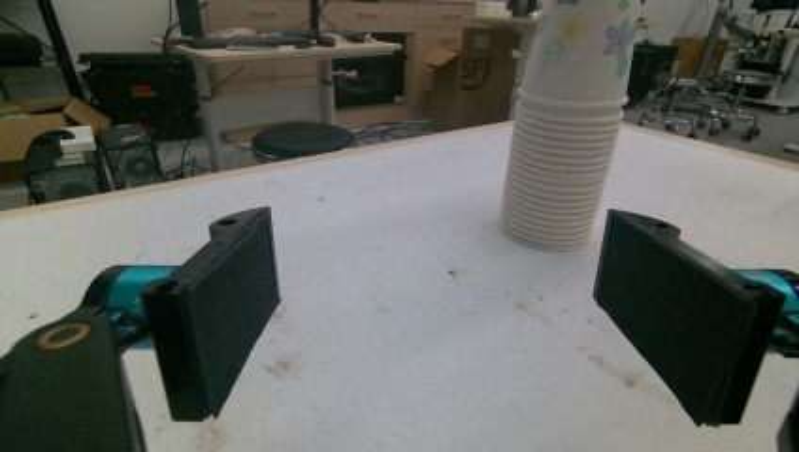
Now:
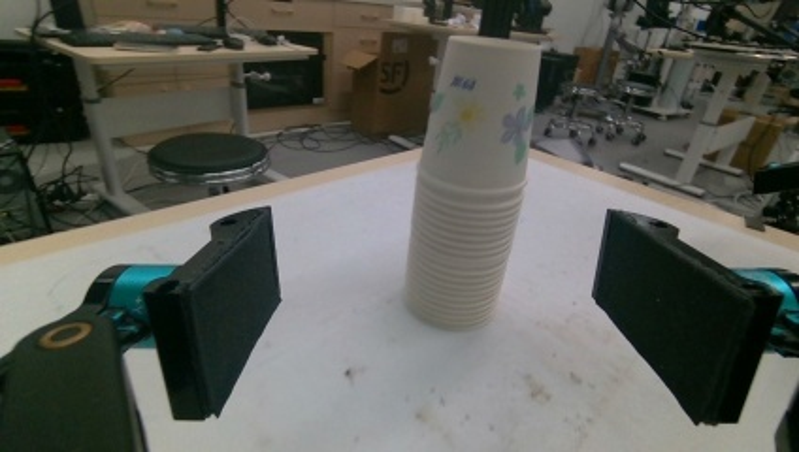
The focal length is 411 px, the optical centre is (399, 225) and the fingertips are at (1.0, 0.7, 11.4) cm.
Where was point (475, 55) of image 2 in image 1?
out of view
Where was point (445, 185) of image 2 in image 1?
[546, 101]
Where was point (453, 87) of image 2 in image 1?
[558, 5]
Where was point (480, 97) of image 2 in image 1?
[584, 11]
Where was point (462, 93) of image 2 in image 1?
[567, 9]
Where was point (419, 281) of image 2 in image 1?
[516, 201]
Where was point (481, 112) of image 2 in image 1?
[585, 25]
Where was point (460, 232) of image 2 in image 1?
[560, 147]
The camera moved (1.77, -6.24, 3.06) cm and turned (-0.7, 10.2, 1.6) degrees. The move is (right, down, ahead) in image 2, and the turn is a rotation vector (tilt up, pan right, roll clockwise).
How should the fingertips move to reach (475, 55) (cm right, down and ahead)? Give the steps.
Same point in image 1: out of view, so can't triangulate
Depth ≈ 21.6 cm
Right of the camera = (x − centre x) × depth ÷ focal length = (475 − 399) × 21.6 ÷ 411 = 4.0 cm
Down from the camera = (y − centre y) × depth ÷ focal length = (55 − 225) × 21.6 ÷ 411 = -8.9 cm
Offset = (right, down, depth) − fingertips = (4.0, -8.9, 21.6) − (1.0, 0.7, 11.4) = (3.0, -9.6, 10.2) cm
If I closed now, would that point be between the fingertips? no
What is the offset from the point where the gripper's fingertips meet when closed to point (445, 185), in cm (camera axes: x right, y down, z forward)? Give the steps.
Same point in image 1: (546, 101)
Lens distortion: small
With the camera's turn undone = (546, 101) rotated by (0.7, -10.2, -1.6) degrees = (465, 98)
Disparity in y = 98 − 185 = -87 px
Pixels from centre = 98 − 225 = -127 px
Depth = (focal length × move down − pixels from centre × move ahead) ÷ disparity = (411 × (-6.24) − (-127) × 3.06) ÷ (-87) = (-2564.64 − (-388.62)) ÷ (-87) = -2176.02 ÷ (-87) = 25.0 cm
Right of the camera = (x − centre x) × depth ÷ focal length = (445 − 399) × 25.0 ÷ 411 = 2.8 cm
Down from the camera = (y − centre y) × depth ÷ focal length = (185 − 225) × 25.0 ÷ 411 = -2.4 cm
Offset = (right, down, depth) − fingertips = (2.8, -2.4, 25.0) − (1.0, 0.7, 11.4) = (1.8, -3.1, 13.6) cm
If I closed now, would that point be between the fingertips? no
